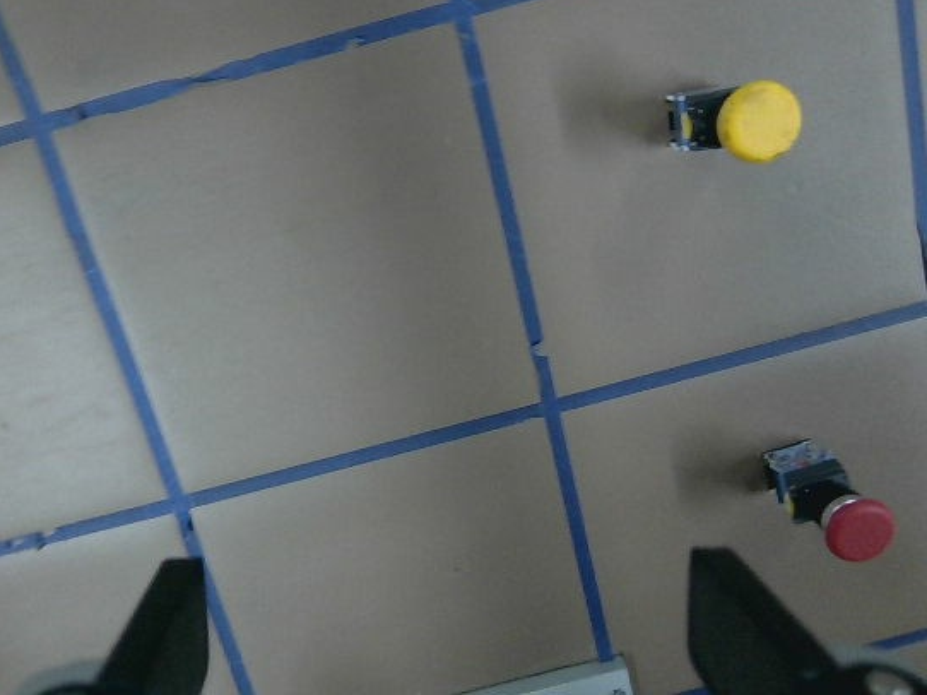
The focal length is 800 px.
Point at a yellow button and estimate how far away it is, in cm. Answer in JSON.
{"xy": [761, 112], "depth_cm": 36.9}
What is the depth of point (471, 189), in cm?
44.8
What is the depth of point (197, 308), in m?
0.459
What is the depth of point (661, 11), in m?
0.428
